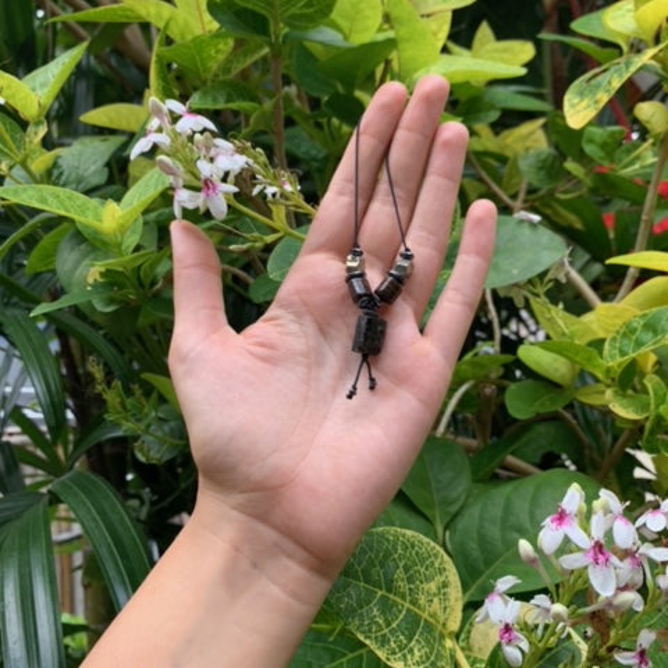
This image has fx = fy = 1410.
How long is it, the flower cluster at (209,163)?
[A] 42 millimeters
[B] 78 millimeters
[B] 78 millimeters

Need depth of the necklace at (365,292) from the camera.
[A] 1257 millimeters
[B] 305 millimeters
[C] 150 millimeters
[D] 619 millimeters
[D] 619 millimeters

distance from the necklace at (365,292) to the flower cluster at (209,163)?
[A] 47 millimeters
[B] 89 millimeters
[B] 89 millimeters

